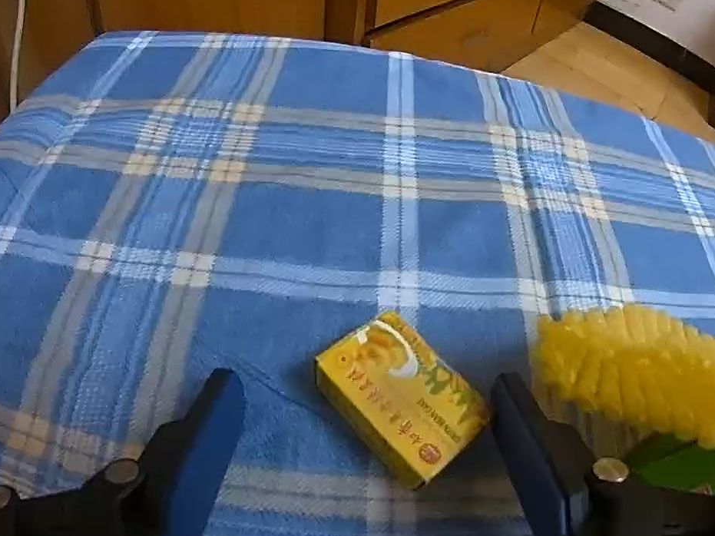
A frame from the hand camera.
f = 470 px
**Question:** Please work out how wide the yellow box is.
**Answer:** 1.1 in.

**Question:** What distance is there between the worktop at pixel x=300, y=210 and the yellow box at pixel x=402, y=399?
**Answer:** 3.2 in.

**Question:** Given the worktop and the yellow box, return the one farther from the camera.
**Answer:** The worktop.

